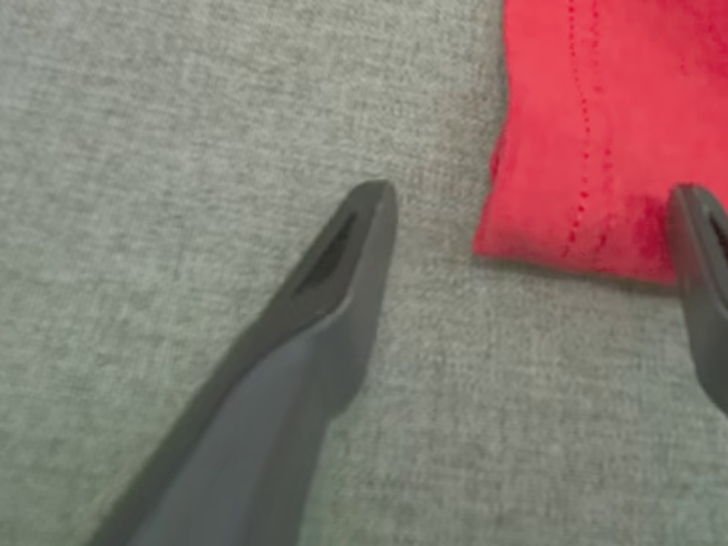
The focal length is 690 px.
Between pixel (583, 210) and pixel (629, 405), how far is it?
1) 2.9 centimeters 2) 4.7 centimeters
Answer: 1
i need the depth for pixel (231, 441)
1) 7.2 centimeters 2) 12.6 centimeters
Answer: 1
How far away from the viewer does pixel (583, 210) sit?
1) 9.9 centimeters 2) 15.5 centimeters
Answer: 1
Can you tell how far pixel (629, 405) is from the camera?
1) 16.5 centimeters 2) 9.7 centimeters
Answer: 2
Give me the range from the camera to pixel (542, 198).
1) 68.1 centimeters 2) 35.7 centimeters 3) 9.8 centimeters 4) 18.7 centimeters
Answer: 3
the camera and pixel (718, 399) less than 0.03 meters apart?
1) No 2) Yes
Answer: 1
